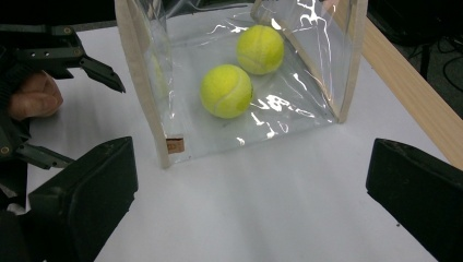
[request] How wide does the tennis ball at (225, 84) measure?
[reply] That'd be about 62mm.
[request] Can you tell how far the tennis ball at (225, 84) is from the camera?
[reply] I'd say 273mm.
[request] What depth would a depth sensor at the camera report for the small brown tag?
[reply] About 249mm.
